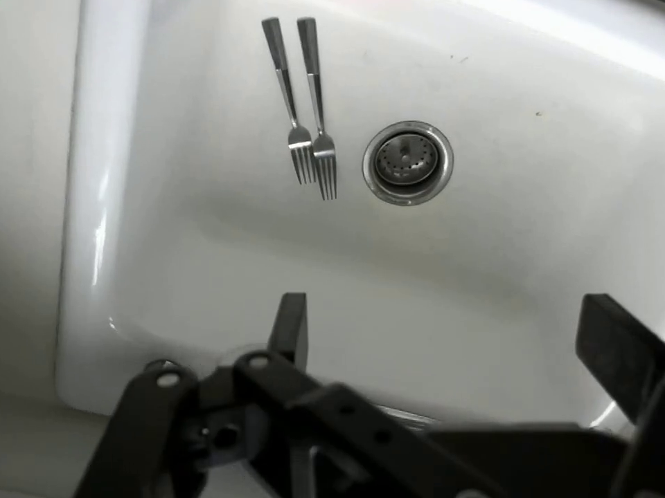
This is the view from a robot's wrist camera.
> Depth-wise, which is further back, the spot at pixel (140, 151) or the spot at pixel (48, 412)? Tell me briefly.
I think the spot at pixel (48, 412).
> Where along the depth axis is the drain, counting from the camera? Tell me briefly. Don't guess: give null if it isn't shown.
I'd estimate 639 millimeters.
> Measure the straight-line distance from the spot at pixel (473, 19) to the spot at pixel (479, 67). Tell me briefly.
It's about 52 millimeters.
